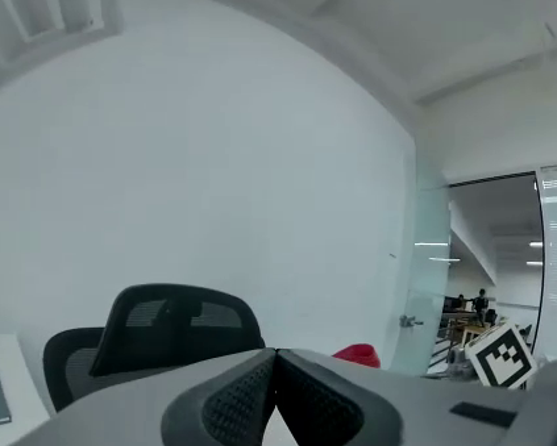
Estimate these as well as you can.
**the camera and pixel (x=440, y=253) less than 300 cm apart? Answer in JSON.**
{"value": true}

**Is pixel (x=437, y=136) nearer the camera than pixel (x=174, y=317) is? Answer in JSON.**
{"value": false}

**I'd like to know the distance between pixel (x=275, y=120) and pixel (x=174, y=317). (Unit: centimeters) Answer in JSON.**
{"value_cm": 90.5}

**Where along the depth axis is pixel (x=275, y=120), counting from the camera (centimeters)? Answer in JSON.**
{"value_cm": 91.0}

